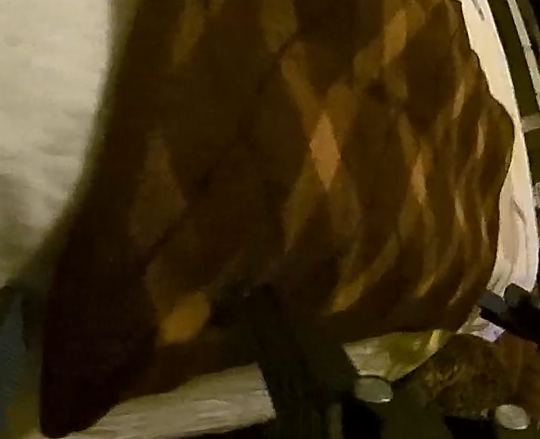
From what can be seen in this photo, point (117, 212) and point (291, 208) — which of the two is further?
point (291, 208)

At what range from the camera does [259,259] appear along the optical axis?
13.1cm

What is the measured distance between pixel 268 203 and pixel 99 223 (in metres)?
0.047

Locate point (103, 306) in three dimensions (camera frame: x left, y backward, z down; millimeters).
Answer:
(35, -101, 19)

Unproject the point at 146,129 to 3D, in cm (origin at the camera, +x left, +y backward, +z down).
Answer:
(2.7, -10.4, -2.0)

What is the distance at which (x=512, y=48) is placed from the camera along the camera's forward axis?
1.930m

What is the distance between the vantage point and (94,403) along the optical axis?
0.352 ft

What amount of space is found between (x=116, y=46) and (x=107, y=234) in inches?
1.75

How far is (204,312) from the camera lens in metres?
0.121

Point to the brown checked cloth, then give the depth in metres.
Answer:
(295, 80), 0.140 metres

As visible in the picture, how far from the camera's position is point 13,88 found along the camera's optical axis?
8.4 centimetres

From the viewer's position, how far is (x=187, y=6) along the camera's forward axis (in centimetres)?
11.2

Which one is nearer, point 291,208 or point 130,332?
point 130,332

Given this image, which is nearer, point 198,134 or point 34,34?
point 34,34

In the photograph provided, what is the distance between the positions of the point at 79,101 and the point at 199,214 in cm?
3.8

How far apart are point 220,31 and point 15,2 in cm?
5.3

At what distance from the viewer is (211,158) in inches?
4.60

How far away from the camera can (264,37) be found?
0.131 meters
